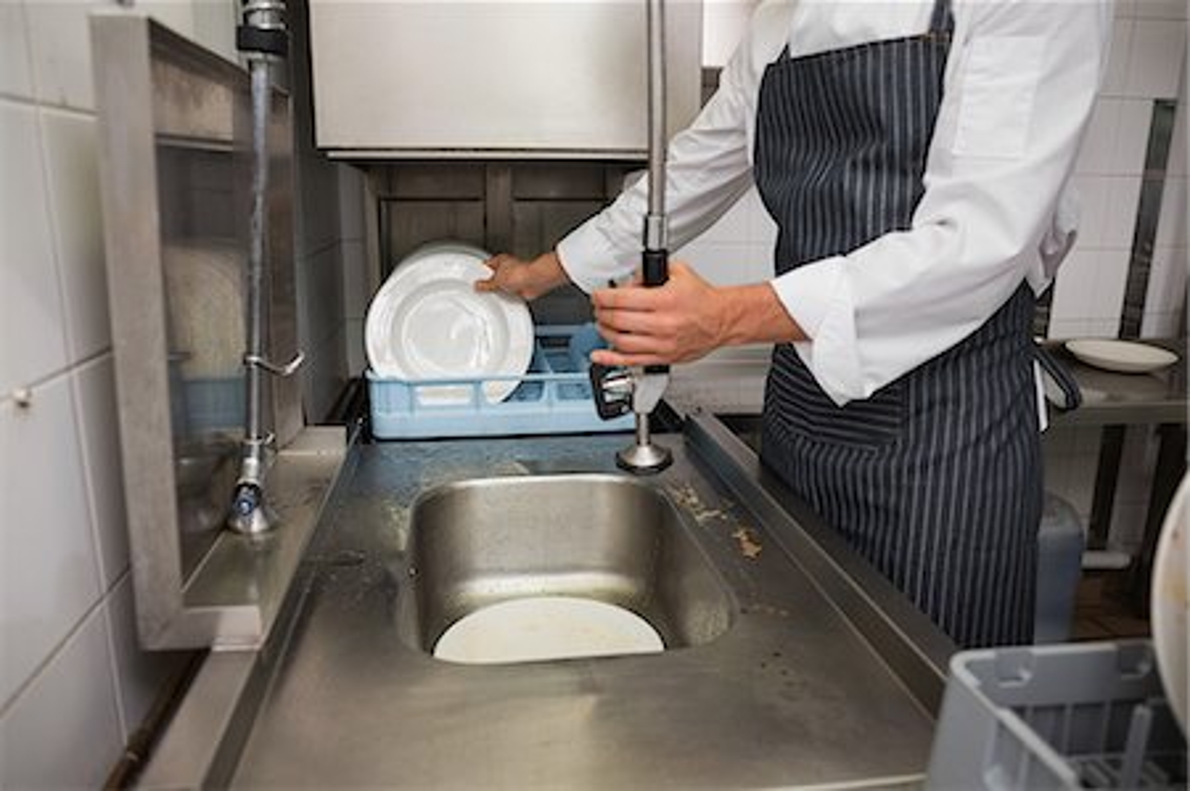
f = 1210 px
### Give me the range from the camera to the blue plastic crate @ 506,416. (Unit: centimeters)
Approx. 190.6 centimeters

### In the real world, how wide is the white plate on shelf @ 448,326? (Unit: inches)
Approx. 10.6 inches

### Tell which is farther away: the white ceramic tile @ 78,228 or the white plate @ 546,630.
The white plate

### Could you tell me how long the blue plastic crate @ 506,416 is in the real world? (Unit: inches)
Approx. 16.1 inches

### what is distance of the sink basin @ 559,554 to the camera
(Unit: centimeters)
Approx. 174.9 centimeters

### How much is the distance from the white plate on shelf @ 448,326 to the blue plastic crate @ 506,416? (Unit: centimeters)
Approx. 18.1 centimeters

